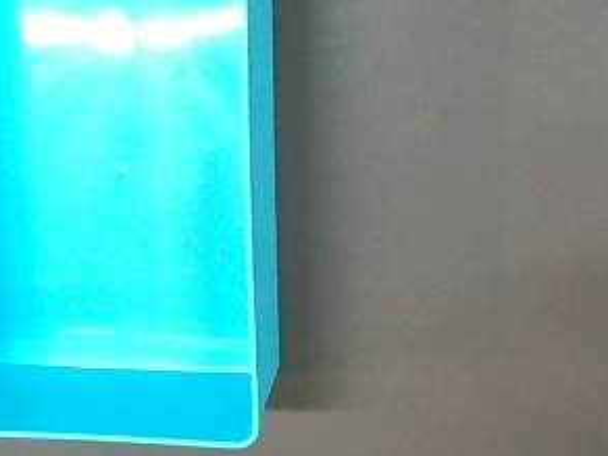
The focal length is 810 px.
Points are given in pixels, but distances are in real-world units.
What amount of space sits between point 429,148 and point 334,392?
195 millimetres

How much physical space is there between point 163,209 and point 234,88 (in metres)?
0.10

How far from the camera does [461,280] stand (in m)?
0.57

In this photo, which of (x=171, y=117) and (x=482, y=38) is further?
(x=171, y=117)

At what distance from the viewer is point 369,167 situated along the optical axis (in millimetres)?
566

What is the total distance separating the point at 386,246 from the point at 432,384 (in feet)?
0.36

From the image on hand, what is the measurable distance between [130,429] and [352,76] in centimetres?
27.7

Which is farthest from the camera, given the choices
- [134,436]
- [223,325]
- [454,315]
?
[223,325]

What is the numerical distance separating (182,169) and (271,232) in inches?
3.21

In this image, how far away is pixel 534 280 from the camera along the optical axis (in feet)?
1.83

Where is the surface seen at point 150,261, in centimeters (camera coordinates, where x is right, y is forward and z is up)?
(-11.0, 61.3, -2.5)

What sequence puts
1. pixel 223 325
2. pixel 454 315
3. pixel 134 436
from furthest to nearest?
pixel 223 325
pixel 454 315
pixel 134 436

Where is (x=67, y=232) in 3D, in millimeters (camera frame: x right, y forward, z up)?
(-170, 621, -3)

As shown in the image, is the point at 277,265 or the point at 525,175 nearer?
the point at 525,175

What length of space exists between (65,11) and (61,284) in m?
0.20

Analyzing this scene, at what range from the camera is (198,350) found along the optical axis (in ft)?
2.03

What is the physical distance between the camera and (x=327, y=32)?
55.4cm

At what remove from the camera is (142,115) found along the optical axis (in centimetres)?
59.2

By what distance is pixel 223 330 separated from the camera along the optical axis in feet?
2.01

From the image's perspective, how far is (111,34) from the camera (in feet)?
1.92

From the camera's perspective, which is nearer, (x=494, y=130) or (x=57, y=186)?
(x=494, y=130)

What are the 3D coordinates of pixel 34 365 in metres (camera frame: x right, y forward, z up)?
(-0.202, 0.644, -0.105)

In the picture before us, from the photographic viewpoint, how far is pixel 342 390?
0.60m
